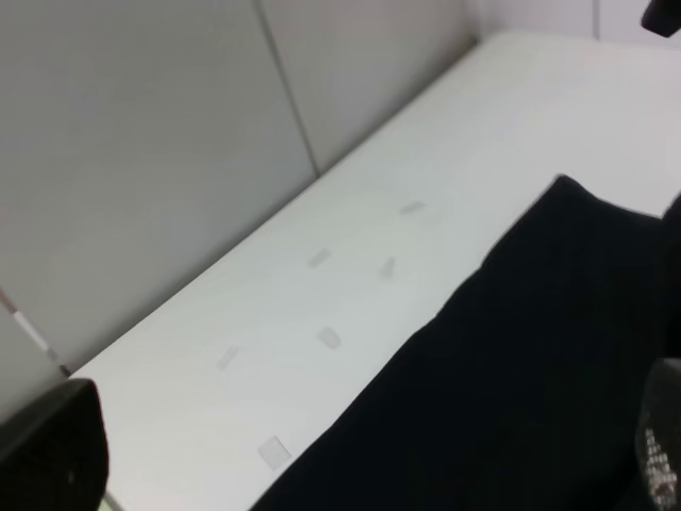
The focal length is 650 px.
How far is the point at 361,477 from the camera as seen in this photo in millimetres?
508

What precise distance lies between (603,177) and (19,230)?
23.55 inches

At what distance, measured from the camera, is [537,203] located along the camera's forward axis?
0.683 metres

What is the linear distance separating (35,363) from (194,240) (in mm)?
214

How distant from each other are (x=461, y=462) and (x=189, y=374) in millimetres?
286

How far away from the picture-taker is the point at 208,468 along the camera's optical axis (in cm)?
56.2

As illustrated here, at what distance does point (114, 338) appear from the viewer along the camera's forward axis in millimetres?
738

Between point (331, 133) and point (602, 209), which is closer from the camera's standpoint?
point (602, 209)

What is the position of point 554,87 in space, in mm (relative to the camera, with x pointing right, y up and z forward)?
(280, 214, 849)

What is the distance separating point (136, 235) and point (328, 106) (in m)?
0.298

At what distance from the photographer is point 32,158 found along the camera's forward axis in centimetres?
61.0

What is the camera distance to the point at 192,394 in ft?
2.055

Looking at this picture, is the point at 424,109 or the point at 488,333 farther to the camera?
the point at 424,109

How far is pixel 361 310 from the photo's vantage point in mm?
652

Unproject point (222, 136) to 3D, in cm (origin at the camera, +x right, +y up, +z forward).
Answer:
(-13.4, 13.3, 74.8)

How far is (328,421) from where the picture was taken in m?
0.566

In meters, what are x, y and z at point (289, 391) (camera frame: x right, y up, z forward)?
(-0.046, -0.129, 0.600)

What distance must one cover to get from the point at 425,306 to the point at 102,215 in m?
0.347

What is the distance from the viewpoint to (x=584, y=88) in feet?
2.713

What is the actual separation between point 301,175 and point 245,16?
8.50 inches
